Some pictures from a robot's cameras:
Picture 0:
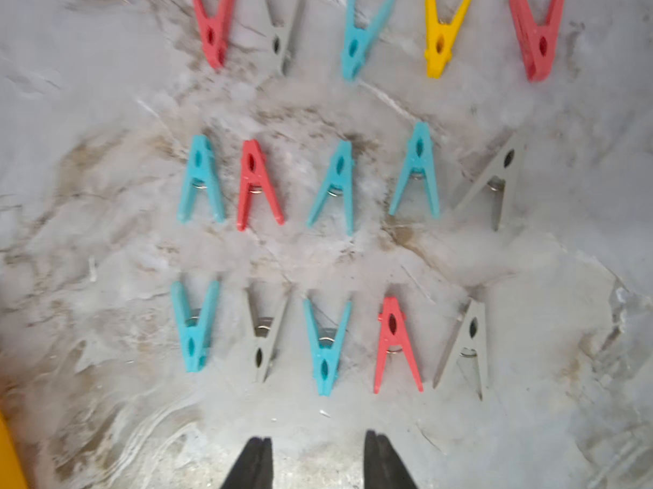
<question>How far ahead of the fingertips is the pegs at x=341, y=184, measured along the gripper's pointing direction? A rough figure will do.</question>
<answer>16cm</answer>
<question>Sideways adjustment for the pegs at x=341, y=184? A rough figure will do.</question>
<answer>1cm right</answer>
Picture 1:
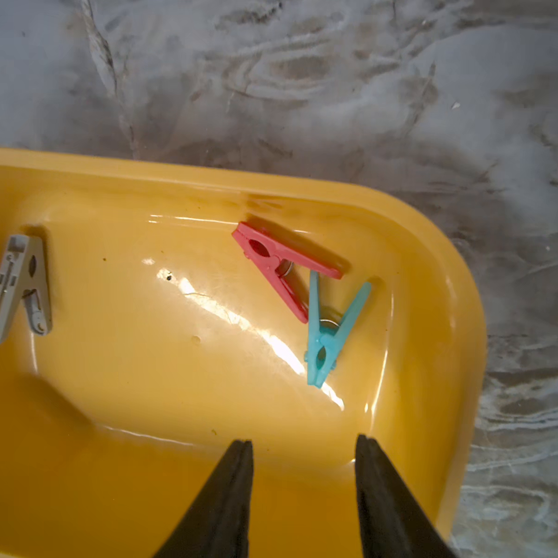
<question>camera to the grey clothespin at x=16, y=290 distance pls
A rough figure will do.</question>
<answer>16cm</answer>
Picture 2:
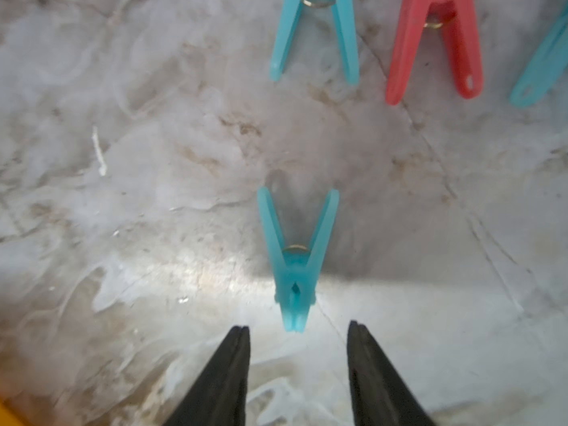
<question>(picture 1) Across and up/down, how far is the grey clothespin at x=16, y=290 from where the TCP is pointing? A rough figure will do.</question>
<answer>15cm left, 1cm up</answer>
